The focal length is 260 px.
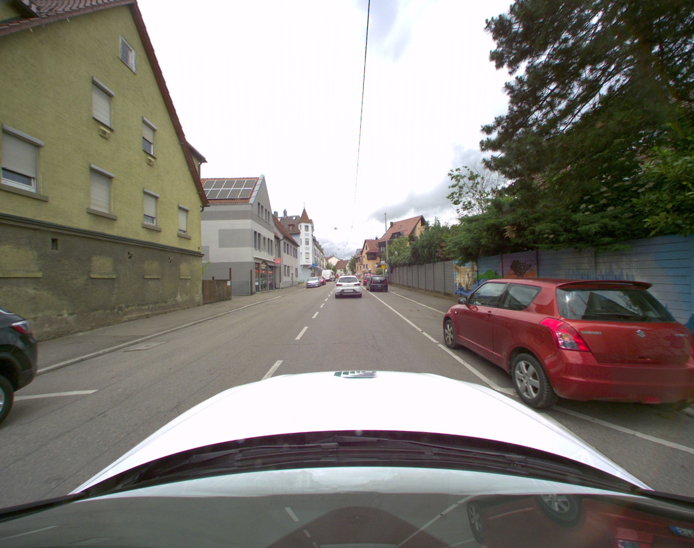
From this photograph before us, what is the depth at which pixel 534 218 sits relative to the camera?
21.5ft

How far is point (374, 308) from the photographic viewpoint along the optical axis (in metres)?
11.5

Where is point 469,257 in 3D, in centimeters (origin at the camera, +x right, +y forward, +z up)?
(471, 1040, 58)

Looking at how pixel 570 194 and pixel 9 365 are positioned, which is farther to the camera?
pixel 570 194

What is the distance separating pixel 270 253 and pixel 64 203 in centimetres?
2127

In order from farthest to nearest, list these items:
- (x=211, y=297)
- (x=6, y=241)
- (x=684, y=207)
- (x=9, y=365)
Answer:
(x=211, y=297), (x=6, y=241), (x=684, y=207), (x=9, y=365)

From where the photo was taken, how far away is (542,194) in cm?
666

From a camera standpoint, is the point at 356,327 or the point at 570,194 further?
the point at 356,327

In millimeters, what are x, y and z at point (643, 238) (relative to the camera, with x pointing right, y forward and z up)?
(5886, 5235, 673)

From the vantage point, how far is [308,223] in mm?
57858

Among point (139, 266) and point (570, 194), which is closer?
point (570, 194)

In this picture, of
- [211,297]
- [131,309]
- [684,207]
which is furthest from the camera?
[211,297]

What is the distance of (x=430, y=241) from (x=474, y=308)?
42.5ft

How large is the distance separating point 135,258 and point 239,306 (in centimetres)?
537

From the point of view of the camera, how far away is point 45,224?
277 inches

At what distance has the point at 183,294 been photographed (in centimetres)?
1286

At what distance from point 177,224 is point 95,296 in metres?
5.32

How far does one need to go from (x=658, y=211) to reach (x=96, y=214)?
1410 centimetres

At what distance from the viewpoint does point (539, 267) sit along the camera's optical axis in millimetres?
7946

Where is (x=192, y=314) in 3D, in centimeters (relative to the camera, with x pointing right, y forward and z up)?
(-721, 1173, -185)

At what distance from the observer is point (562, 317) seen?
9.25 ft

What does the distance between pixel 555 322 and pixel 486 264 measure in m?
8.86

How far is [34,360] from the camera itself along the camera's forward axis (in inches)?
125
